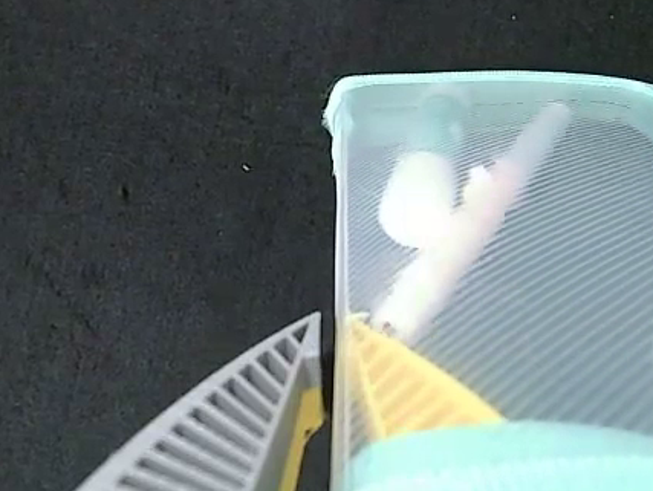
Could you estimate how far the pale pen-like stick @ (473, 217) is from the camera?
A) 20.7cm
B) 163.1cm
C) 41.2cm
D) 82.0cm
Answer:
A
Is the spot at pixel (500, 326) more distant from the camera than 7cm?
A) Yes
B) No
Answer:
A
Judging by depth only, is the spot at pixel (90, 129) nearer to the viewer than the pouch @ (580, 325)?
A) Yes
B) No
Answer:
B
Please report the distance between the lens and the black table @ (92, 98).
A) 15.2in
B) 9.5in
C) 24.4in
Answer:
B
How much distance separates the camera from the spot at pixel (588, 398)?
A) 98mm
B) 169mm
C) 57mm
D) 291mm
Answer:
B
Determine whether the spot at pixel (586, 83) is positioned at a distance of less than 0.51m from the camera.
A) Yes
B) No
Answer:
A
